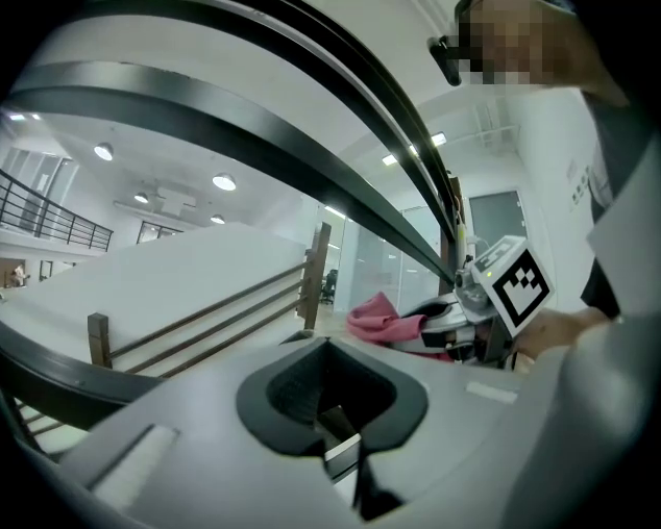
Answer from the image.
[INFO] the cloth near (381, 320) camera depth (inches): 6
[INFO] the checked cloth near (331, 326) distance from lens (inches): no checked cloth visible
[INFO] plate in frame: false
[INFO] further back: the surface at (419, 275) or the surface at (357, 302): surface at (357, 302)
